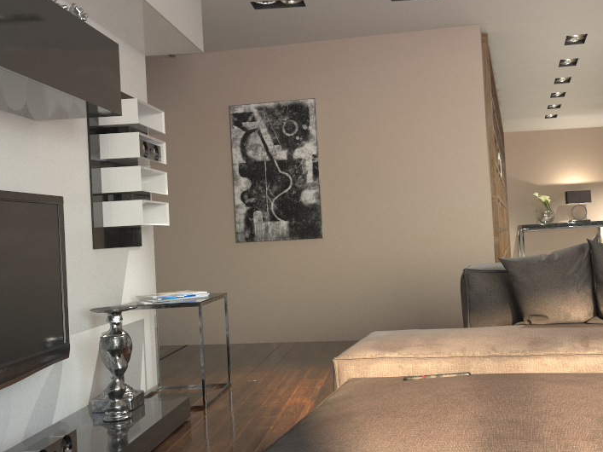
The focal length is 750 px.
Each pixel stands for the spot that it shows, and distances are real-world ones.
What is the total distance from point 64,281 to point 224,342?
3290 millimetres

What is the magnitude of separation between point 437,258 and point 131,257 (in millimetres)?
2532

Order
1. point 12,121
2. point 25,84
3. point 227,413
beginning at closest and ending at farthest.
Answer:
point 25,84
point 12,121
point 227,413

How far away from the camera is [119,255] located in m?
4.36

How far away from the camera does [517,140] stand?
502 inches

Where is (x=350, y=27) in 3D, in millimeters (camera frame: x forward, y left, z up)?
(5878, -384, 1562)

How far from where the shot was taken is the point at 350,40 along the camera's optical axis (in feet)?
20.3

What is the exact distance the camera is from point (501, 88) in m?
8.65

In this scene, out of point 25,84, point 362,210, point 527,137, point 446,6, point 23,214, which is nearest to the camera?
point 25,84

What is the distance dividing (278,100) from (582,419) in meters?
5.00

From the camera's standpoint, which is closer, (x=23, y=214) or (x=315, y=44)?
(x=23, y=214)

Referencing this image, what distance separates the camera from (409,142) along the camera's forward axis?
238 inches

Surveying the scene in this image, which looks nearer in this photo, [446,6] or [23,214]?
[23,214]

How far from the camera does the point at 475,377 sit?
2193 mm

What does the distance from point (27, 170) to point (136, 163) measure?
1070 mm

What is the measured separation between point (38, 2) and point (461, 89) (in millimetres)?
3914

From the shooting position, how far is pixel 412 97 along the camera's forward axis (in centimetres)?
604

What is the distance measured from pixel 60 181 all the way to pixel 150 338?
57.3 inches

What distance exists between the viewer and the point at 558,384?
200 centimetres

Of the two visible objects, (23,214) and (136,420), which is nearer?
(23,214)

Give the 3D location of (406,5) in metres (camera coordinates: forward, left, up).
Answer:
(5.33, -0.76, 1.59)

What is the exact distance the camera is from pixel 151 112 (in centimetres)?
450

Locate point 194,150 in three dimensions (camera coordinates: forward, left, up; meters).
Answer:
(6.59, 0.91, 0.65)
